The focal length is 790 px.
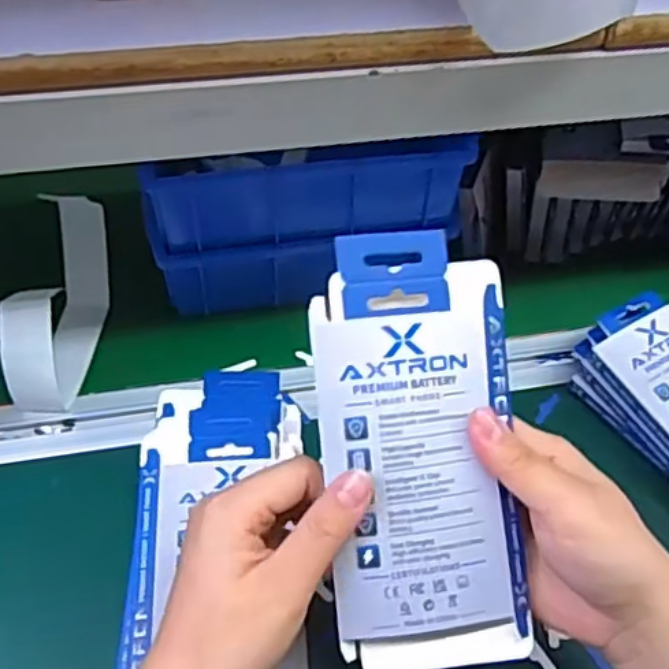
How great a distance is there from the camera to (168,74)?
1.102 ft

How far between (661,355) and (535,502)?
195 mm

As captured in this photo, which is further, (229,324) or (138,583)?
(229,324)

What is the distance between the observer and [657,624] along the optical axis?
0.328 metres

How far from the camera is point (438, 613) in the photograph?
335 mm

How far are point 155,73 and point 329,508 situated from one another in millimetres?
194

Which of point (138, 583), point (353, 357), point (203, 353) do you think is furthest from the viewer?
point (203, 353)

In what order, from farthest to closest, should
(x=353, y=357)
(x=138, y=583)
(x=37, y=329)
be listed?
(x=37, y=329) > (x=138, y=583) > (x=353, y=357)

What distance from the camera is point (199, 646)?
0.311m

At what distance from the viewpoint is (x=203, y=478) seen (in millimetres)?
450

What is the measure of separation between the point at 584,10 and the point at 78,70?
0.214 metres

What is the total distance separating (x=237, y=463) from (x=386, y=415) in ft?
0.496

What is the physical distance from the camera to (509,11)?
1.067 ft

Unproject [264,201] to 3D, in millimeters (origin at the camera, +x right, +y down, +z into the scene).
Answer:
(-42, -80, 477)

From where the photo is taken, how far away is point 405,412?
33.6 cm

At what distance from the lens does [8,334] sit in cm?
46.7

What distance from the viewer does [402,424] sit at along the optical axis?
33.5 centimetres

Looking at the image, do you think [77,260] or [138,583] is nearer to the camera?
[138,583]

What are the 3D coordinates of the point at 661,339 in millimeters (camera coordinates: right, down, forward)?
(201, 3, 483)

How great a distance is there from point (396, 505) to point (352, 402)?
4.7 centimetres

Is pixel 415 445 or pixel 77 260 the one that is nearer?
pixel 415 445

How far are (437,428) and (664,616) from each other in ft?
0.397

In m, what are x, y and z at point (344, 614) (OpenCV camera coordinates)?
(0.004, 0.119, 0.335)
